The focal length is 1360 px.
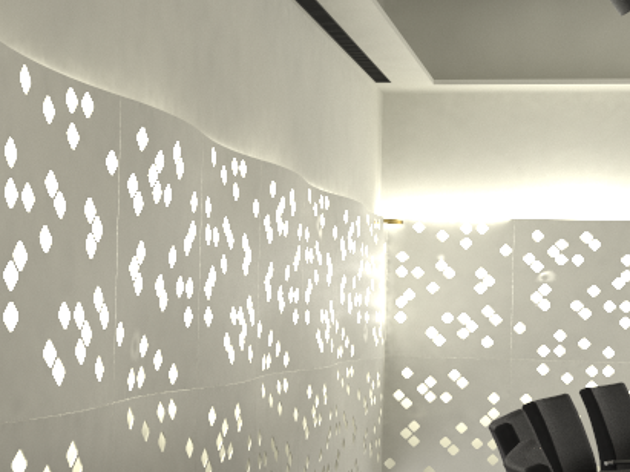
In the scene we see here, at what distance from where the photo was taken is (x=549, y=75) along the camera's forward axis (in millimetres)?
6431

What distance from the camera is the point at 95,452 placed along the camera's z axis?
276cm

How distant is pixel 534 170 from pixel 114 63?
368cm

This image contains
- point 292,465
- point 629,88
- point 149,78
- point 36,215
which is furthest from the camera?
point 629,88

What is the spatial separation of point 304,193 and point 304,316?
42cm

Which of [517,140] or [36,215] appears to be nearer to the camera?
[36,215]

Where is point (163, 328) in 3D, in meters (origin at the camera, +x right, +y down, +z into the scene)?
(-0.36, 0.22, 3.24)

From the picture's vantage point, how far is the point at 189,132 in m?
3.33

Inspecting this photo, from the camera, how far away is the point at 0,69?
236 centimetres

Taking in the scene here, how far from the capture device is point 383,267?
6.34 m

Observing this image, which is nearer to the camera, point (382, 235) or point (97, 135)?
point (97, 135)

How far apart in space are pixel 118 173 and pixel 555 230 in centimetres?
365

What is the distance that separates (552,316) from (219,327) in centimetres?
293

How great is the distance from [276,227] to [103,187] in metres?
1.45

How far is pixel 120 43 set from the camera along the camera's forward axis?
309 cm

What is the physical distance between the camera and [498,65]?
648 cm

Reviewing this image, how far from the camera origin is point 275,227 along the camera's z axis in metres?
4.23

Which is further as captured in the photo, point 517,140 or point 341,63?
point 517,140

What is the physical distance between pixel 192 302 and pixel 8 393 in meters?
1.09

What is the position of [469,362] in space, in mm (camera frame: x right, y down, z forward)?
(720, 588, 6272)

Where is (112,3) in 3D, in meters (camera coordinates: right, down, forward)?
(-0.44, -0.51, 3.04)

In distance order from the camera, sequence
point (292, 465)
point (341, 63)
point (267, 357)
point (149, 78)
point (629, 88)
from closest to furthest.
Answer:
point (149, 78)
point (267, 357)
point (292, 465)
point (341, 63)
point (629, 88)

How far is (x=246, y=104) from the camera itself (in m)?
4.14
